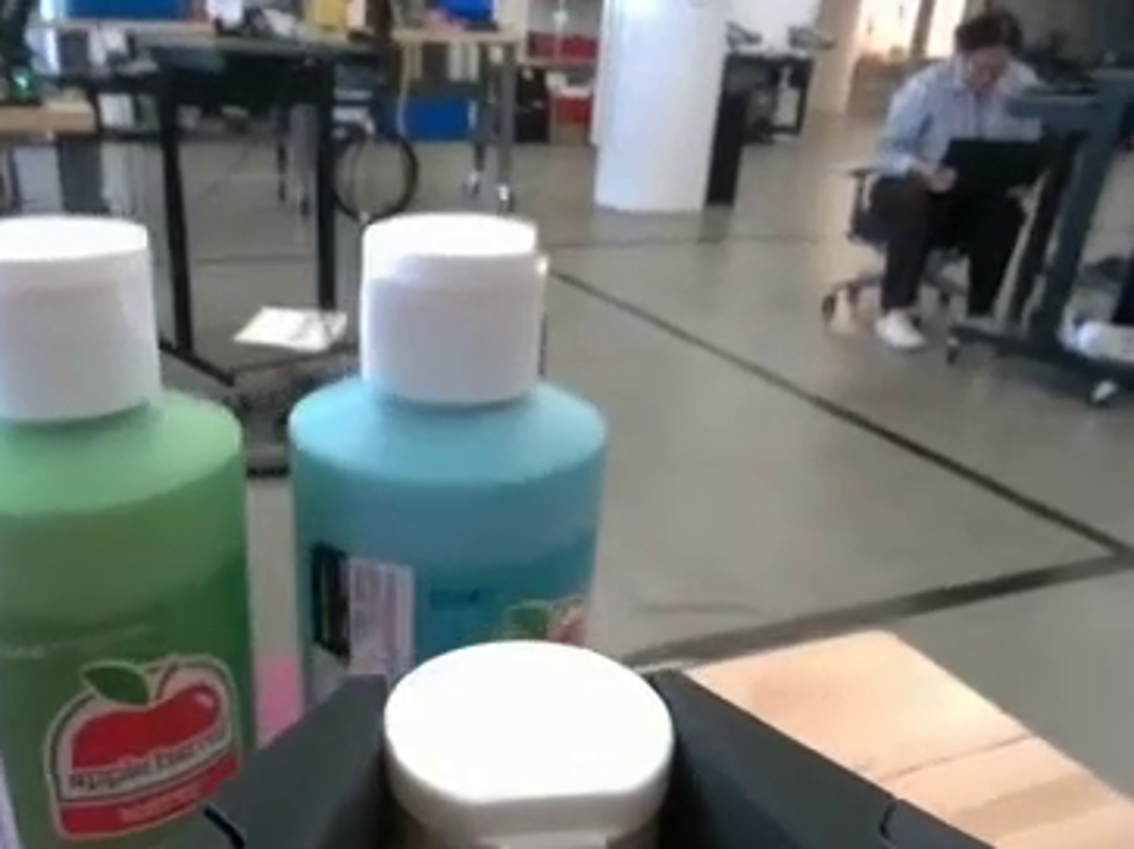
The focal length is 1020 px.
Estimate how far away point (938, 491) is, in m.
2.543
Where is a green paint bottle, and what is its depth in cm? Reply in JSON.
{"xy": [73, 594], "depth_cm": 13.4}
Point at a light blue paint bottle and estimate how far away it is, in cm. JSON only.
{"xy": [454, 497], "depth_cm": 14.0}
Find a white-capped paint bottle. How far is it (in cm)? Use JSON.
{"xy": [523, 819], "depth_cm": 8.4}
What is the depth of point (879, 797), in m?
0.075
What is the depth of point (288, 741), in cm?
8.7
